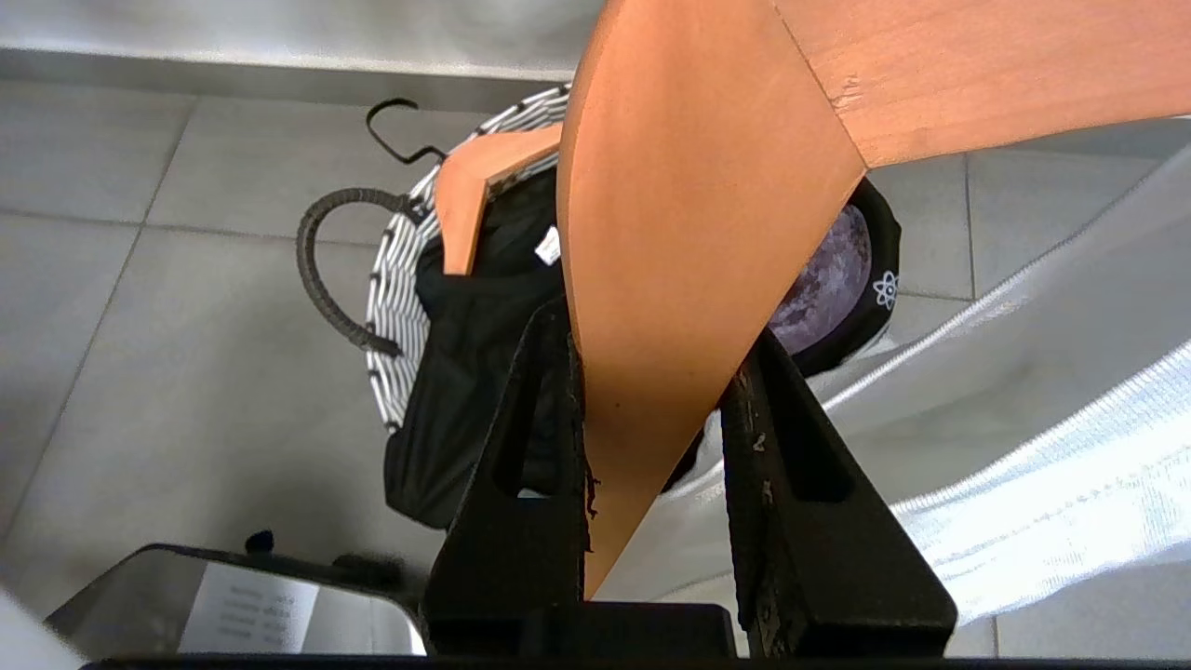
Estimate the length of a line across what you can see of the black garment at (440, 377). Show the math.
True span ≈ 26.5 cm
Edges: (386, 489), (541, 174)
Span in the image = √((541 − 386)² + (489 − 174)²) = 351 px
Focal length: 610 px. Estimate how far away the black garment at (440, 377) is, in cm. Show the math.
Depth = focal length × true span / span in the image = 610 × 26.5 / 351 = 46.1 cm
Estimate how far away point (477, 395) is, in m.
0.420
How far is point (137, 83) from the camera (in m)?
0.968
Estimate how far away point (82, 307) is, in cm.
87.1
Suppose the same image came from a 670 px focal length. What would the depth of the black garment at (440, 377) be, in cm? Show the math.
Depth = focal length × true span / span in the image = 670 × 26.5 / 351 = 50.6 cm
